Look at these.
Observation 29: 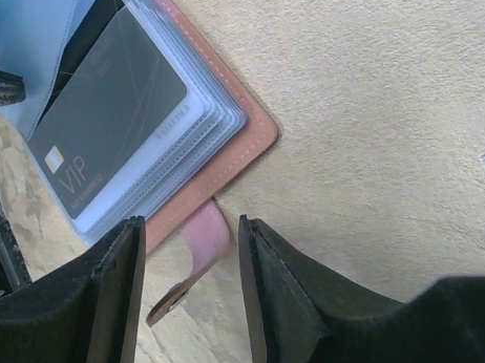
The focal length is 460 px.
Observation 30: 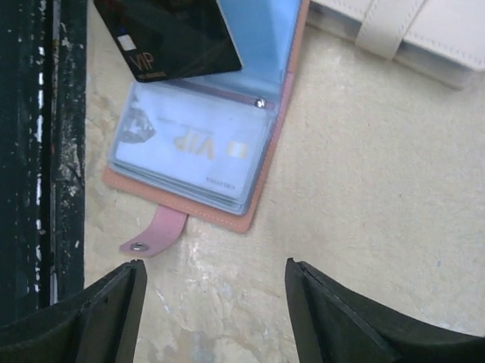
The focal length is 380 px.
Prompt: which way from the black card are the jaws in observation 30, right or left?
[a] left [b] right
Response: [b]

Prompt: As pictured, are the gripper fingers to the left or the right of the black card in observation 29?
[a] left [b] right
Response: [b]

